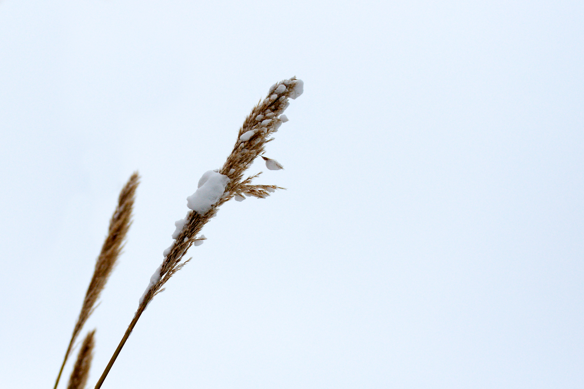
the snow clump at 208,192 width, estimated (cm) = 1.6
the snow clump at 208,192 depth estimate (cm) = 24.3
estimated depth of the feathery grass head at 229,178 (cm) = 25.0
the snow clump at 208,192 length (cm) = 3.0
